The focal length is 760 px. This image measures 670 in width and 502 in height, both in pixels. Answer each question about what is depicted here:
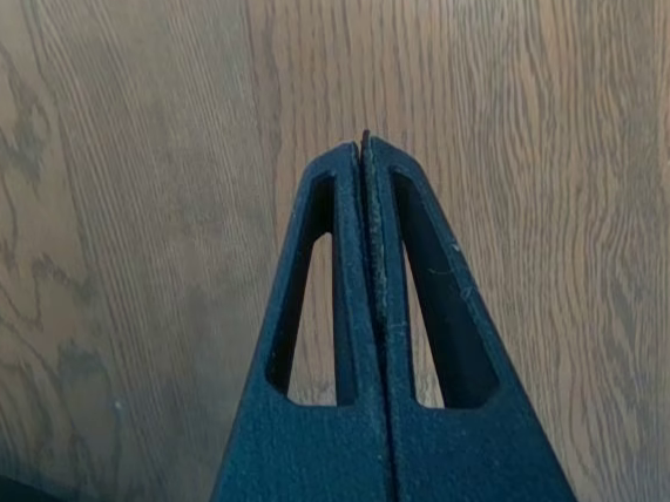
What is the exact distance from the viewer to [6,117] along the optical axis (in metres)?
0.471

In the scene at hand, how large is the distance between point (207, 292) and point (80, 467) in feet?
0.560

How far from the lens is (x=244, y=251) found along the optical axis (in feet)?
1.656

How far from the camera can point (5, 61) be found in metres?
0.459

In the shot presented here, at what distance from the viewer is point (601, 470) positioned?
0.574 m

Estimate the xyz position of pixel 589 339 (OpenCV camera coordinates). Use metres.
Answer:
(0.174, 0.060, 0.536)

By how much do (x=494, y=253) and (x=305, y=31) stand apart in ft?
0.631

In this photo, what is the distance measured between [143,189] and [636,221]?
1.070 feet

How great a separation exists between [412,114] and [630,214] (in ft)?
0.529

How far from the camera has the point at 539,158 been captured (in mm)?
490

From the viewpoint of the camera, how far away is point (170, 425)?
54.7 cm

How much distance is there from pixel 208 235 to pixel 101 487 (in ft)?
0.707

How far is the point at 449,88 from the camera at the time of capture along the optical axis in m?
0.472

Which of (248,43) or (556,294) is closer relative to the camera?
(248,43)

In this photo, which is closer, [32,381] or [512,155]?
[512,155]

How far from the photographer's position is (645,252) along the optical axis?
515 mm

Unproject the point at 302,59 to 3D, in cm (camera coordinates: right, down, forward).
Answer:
(-2.2, -12.0, 46.4)

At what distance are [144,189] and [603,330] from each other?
32.7cm

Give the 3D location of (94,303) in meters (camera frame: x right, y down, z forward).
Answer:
(-0.167, 0.035, 0.515)

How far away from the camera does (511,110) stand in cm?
47.8

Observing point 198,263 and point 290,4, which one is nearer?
point 290,4
